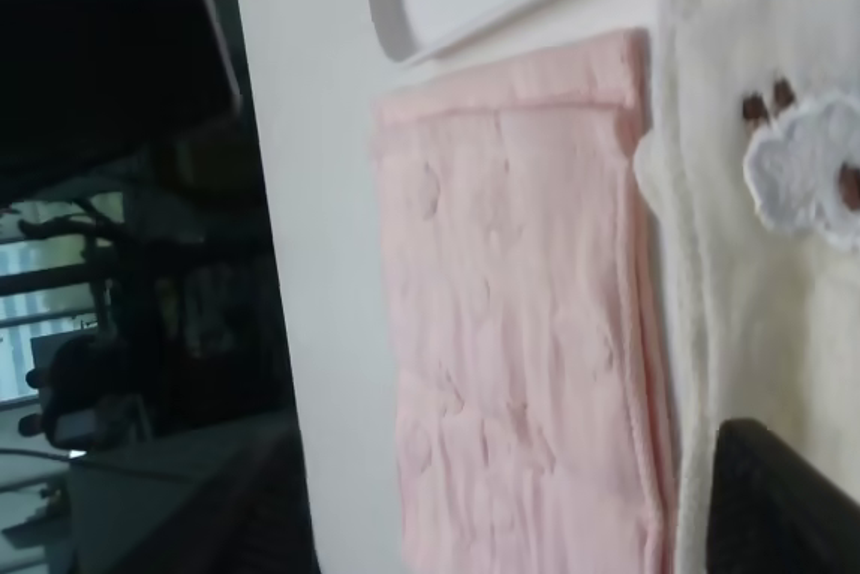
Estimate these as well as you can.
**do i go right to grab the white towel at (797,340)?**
Yes.

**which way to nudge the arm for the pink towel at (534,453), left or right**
right

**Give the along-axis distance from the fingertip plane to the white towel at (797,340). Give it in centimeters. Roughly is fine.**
3

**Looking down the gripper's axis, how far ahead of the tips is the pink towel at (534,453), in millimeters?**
168

